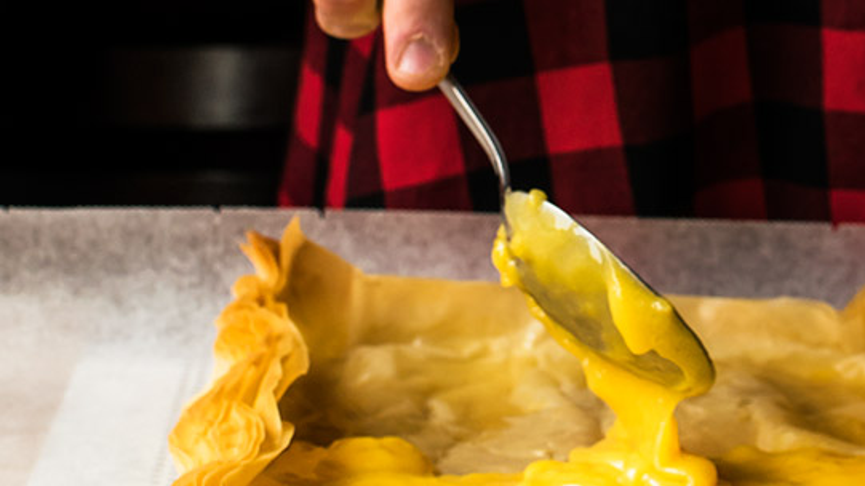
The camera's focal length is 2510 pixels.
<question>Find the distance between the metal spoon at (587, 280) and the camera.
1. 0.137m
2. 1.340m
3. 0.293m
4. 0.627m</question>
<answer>4</answer>
